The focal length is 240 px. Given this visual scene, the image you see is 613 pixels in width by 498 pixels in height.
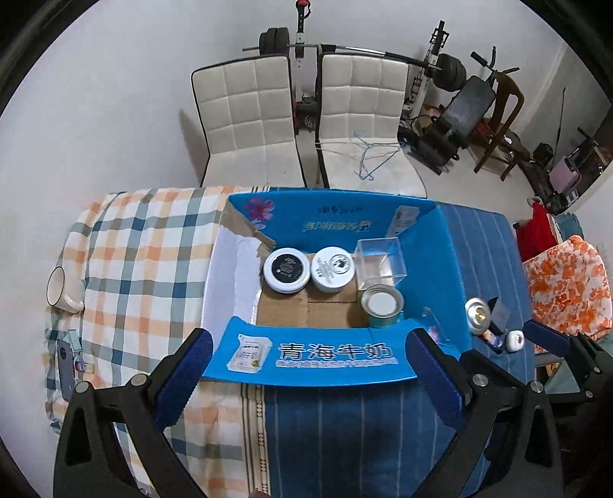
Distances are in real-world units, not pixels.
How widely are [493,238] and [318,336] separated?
18.26 inches

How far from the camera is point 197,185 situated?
1157 mm

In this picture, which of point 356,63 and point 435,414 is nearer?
point 435,414

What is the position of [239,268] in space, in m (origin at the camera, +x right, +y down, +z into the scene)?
(-0.100, 0.028, 0.345)

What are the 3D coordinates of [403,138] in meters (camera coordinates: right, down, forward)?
(0.763, -0.885, 1.604)

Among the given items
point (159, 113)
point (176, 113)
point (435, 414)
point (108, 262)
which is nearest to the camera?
point (435, 414)

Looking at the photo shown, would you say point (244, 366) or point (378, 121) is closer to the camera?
point (244, 366)

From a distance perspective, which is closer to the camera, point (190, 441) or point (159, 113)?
point (190, 441)

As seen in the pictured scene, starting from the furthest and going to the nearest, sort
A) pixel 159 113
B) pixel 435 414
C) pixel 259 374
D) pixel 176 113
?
pixel 176 113 > pixel 159 113 > pixel 435 414 > pixel 259 374

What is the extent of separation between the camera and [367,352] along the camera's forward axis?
276 mm

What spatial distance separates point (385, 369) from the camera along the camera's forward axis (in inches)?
9.48

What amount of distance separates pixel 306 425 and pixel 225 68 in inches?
41.84

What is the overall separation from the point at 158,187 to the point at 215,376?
86.6cm

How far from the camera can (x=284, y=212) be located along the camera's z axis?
345mm

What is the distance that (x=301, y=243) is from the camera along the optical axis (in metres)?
0.39

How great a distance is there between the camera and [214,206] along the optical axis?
443 millimetres

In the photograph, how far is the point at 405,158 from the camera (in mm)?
942

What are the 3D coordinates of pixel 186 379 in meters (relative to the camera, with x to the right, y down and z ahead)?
(-0.050, 0.053, 0.076)

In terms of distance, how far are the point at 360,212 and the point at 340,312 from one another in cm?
15.9

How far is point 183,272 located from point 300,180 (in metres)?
0.60

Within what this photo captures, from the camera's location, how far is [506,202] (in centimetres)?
143.9

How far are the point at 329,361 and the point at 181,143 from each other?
1.10 m

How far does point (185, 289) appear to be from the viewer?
1.217 feet
